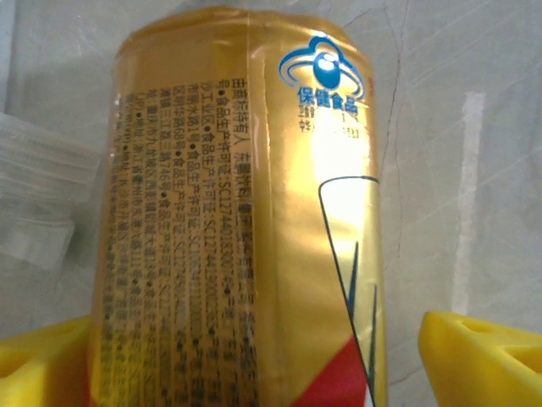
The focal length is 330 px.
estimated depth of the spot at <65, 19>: 13.4 cm
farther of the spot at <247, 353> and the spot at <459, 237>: the spot at <459, 237>
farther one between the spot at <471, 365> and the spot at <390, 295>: the spot at <390, 295>
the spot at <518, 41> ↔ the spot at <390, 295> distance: 9.4 cm
